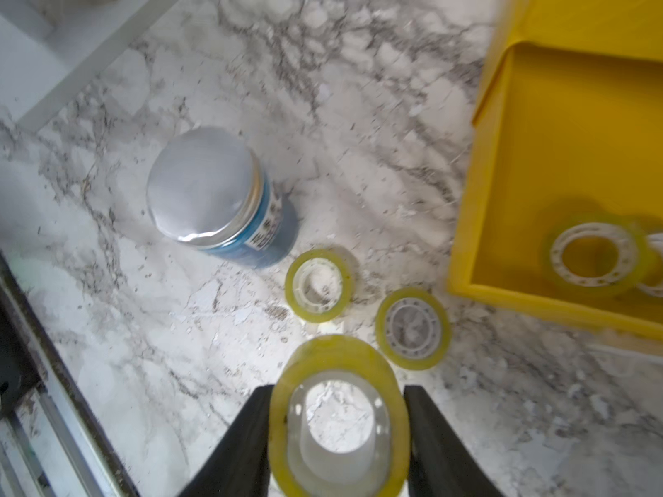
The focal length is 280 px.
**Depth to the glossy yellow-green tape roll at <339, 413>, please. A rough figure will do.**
7 in

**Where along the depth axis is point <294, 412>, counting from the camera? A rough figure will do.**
3 in

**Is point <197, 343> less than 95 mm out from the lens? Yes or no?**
no

